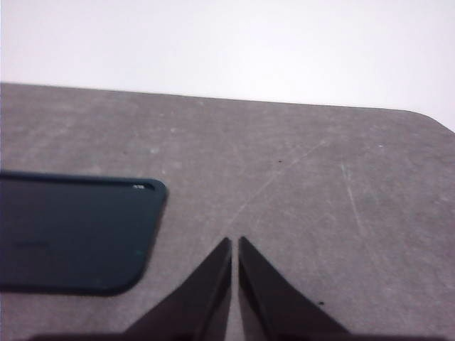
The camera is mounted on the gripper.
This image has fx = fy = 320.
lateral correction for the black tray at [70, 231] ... left
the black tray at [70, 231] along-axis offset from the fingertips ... 16.4 cm
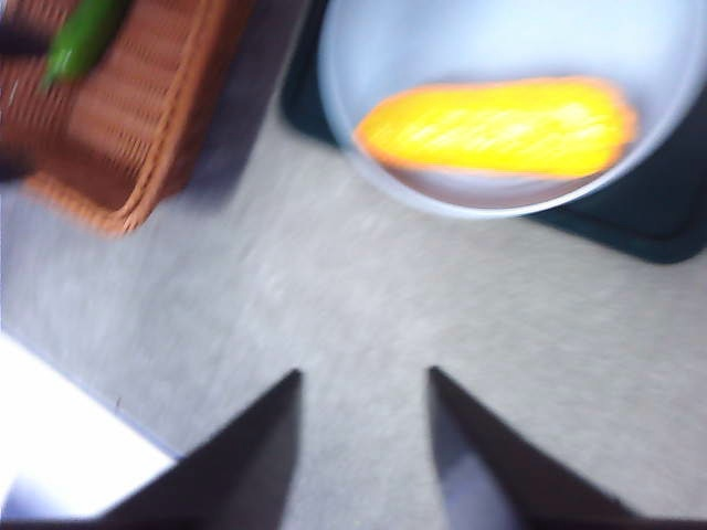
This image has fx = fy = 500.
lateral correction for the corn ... right
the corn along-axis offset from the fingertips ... 14.6 cm
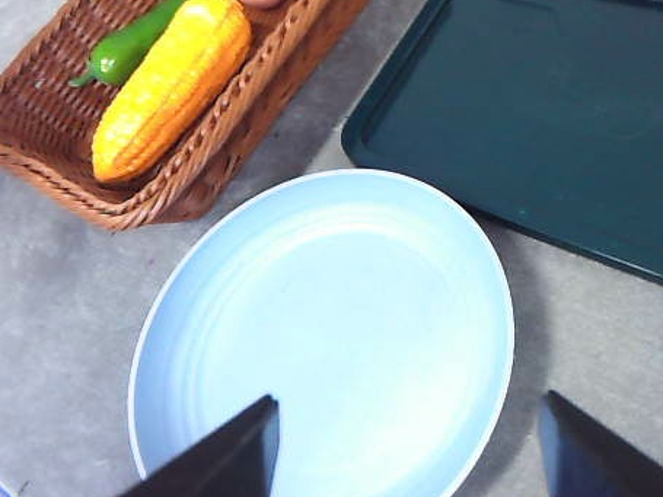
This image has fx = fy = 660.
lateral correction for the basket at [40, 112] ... left
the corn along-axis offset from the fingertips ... 30.4 cm
